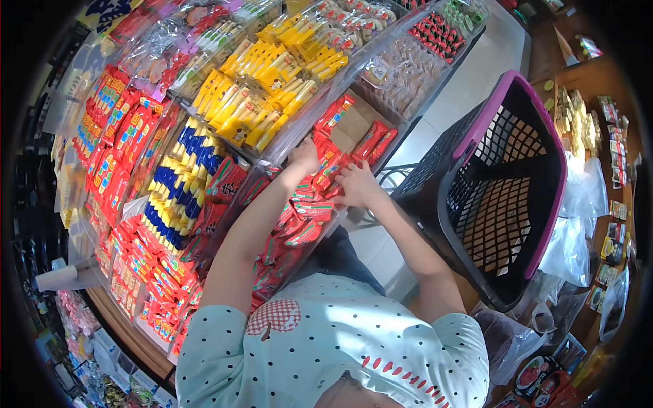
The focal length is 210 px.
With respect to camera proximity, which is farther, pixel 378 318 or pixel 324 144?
pixel 324 144

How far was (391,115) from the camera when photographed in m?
0.526

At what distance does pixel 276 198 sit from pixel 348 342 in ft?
0.835

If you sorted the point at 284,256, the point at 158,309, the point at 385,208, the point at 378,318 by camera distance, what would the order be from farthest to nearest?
1. the point at 158,309
2. the point at 284,256
3. the point at 385,208
4. the point at 378,318

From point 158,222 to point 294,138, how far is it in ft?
1.312

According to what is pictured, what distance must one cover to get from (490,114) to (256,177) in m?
0.531

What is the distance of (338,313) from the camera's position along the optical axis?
0.235 metres

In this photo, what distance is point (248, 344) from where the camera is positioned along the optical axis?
0.179 meters

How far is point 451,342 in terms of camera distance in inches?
7.24

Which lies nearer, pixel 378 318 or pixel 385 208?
pixel 378 318

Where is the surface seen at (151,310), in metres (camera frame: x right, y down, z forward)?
(-0.733, 0.400, 0.547)

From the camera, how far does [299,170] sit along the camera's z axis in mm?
409

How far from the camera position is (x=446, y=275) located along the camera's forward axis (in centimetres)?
32.6

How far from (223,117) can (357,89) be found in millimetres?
381

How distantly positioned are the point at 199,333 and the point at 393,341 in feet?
0.736

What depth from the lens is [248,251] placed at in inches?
12.01

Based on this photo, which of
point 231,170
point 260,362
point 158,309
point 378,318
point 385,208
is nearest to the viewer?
point 260,362

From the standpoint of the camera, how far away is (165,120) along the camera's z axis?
0.960 feet

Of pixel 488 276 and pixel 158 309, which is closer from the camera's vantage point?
pixel 488 276

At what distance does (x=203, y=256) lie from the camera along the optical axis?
0.393 metres

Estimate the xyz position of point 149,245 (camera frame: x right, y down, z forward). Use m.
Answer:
(-0.551, 0.101, 0.451)

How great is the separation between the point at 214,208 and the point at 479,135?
0.510 metres

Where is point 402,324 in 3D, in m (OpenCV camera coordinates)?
(0.089, 0.140, 0.225)
